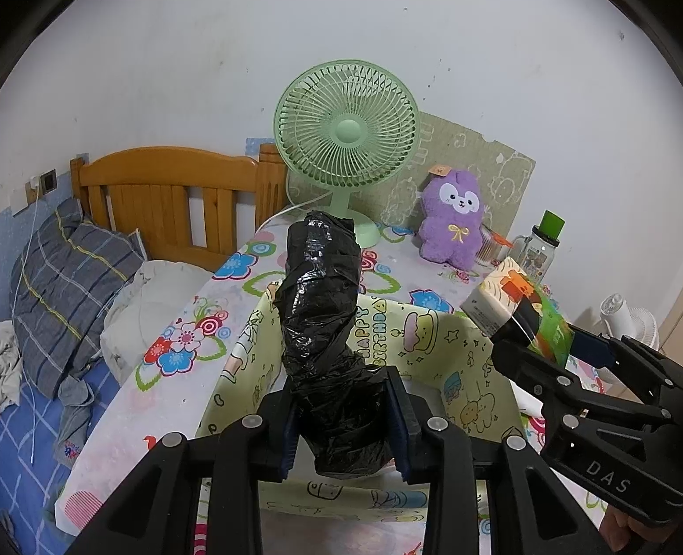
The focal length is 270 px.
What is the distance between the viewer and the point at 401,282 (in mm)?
429

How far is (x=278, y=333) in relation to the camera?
22.4cm

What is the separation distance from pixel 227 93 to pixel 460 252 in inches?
25.53

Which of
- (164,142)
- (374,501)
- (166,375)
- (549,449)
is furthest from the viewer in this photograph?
(164,142)

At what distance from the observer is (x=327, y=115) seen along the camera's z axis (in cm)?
32.6

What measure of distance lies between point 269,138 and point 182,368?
1.749 feet

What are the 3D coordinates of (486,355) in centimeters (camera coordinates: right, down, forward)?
(12.1, 6.3, 19.6)

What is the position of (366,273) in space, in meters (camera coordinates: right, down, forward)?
(0.040, -0.007, 0.436)

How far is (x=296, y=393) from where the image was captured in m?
0.090

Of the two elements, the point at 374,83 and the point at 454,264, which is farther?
the point at 454,264

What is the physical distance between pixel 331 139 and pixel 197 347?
1.030 ft

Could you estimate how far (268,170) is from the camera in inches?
22.38

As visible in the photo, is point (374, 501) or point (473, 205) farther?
point (473, 205)

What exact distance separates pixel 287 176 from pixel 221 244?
27.9 centimetres

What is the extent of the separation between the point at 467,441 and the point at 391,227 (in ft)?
1.931

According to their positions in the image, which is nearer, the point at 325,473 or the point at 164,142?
the point at 325,473

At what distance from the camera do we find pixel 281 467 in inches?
2.37

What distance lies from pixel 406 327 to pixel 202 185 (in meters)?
0.642

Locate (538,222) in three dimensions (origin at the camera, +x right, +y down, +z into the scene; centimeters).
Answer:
(50.9, -15.6, 55.8)

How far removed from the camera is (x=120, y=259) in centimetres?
59.2

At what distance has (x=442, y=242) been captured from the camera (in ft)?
1.622

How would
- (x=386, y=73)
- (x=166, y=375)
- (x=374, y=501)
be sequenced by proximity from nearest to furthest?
1. (x=374, y=501)
2. (x=166, y=375)
3. (x=386, y=73)

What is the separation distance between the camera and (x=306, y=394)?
0.090 m
